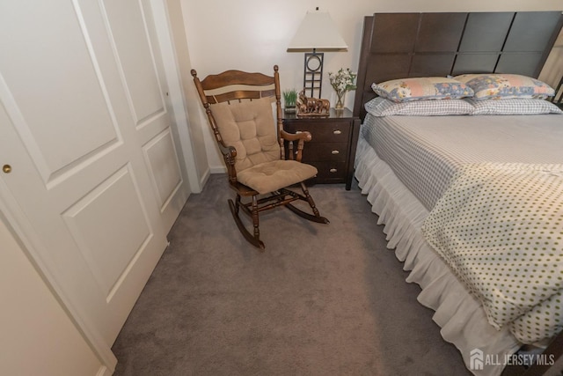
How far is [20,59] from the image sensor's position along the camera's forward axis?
0.81m

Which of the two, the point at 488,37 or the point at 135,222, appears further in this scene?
the point at 488,37

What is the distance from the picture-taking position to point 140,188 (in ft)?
4.91

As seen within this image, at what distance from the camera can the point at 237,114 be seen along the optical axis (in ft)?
6.25

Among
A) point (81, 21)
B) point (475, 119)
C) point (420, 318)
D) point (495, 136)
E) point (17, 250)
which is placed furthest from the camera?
point (475, 119)

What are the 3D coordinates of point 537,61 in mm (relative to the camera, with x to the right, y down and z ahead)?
(2395, -1187, 2354)

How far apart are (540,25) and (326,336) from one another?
3133 mm

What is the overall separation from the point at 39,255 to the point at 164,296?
76 centimetres

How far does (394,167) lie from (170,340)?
1816 mm

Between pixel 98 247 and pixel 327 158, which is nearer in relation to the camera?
pixel 98 247

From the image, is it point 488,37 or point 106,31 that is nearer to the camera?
point 106,31

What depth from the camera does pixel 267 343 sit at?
1219mm

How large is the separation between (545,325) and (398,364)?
0.60 m

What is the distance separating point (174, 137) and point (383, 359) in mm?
2066

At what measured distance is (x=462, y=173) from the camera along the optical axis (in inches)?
47.4

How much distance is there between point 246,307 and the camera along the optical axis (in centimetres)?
139

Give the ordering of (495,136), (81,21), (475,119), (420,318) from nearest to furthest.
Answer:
(81,21)
(420,318)
(495,136)
(475,119)

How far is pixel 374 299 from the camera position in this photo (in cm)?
142

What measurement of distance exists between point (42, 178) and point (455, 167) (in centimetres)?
176

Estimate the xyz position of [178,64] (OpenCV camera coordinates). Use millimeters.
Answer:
(-814, -970, 1978)

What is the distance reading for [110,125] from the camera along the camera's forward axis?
1.25 m

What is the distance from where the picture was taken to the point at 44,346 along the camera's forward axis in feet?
2.76

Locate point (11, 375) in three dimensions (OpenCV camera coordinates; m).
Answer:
(-0.79, 0.55, 0.73)
